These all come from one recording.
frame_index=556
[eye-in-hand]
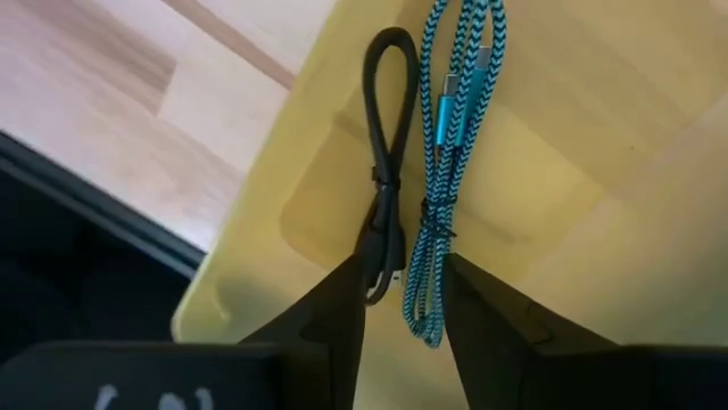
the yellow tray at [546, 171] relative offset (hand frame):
right 57 millimeters; up 19 millimeters; forward 40 millimeters
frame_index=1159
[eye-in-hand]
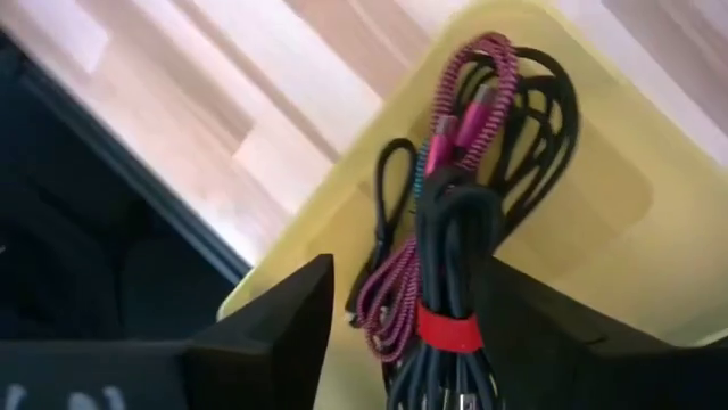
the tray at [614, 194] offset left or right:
right 98 millimeters
